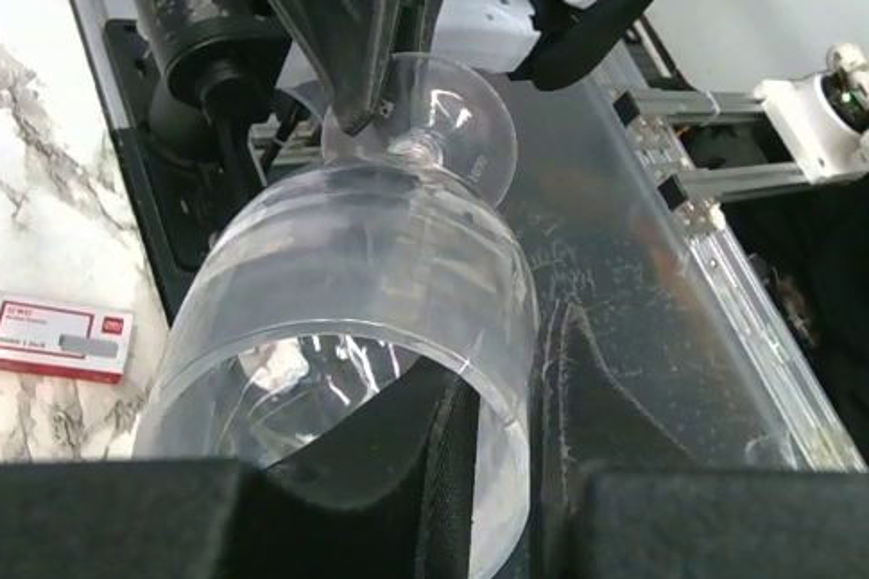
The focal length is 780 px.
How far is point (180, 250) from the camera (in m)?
0.48
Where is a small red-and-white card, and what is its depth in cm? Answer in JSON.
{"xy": [56, 339], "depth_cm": 40.8}
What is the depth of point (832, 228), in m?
1.16
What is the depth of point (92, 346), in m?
0.42
